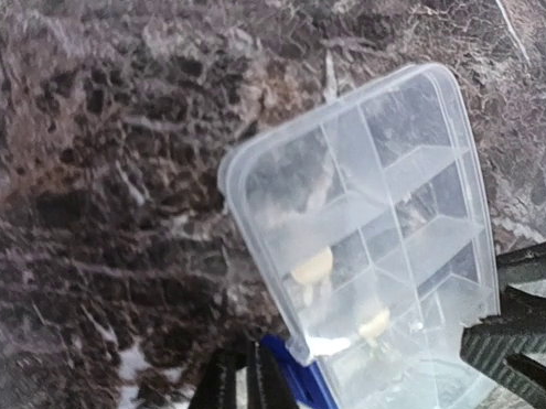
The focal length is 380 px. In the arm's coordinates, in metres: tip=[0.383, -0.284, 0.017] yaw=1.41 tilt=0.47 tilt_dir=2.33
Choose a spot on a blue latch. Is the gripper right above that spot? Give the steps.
Blue latch: pixel (307, 384)
Where the gripper would land: (238, 354)
Gap right in the image ≈ 0.014 m
Gap up in the image ≈ -0.003 m
Image right, in the arm's axes = (cos(yaw), sin(yaw)) = (cos(1.41), sin(1.41)) = (0.160, 0.987)
Image up, in the arm's axes = (-sin(yaw), cos(yaw)) = (-0.987, 0.160)
Move = gap right * image right + gap up * image up = 0.014 * (0.160, 0.987) + (-0.003) * (-0.987, 0.160) = (0.005, 0.013) m
New position = tip + move = (0.383, -0.284) + (0.005, 0.013) = (0.388, -0.271) m
Length of the move = sqrt(0.005^2 + 0.013^2) = 0.014 m
Lined up (within 0.02 m)? 0.014 < 0.02, so yes
